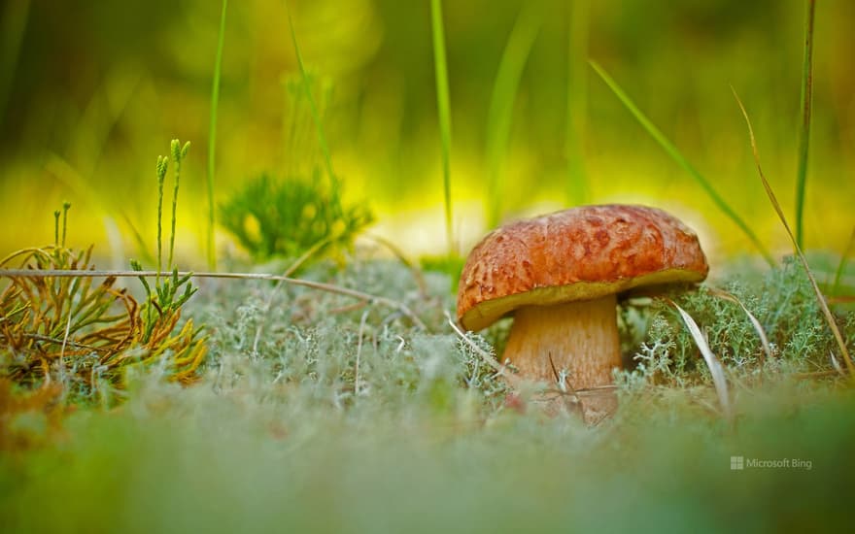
Which is bigger, really: the green grass blade at pixel (683, 161) or the mushroom cap at pixel (574, 260)?
the green grass blade
How wide must the gripper open to fit around the mushroom stem at pixel (567, 344), in metres? Round it.
0.04 m
Which is closest to the camera between the green plant sprout at pixel (290, 217) and the mushroom cap at pixel (574, 260)?
the mushroom cap
